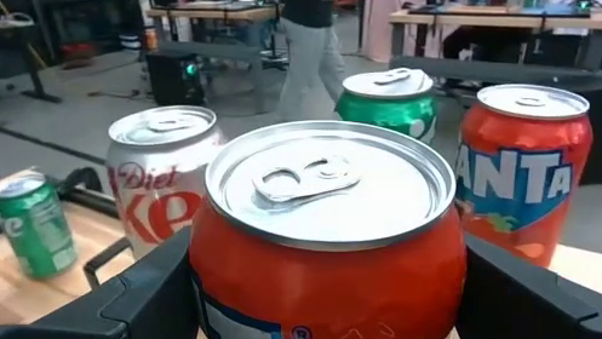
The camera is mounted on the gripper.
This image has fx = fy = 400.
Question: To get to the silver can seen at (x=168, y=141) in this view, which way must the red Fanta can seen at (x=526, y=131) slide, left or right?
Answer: left

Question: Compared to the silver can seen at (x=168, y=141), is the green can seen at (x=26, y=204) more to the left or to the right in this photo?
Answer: left

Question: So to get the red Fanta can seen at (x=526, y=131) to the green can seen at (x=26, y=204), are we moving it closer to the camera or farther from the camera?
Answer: farther

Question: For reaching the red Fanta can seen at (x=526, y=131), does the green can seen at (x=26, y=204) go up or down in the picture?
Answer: up

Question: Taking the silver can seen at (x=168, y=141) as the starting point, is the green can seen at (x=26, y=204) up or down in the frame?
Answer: down

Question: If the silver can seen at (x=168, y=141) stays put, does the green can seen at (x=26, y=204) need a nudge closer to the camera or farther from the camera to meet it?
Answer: closer

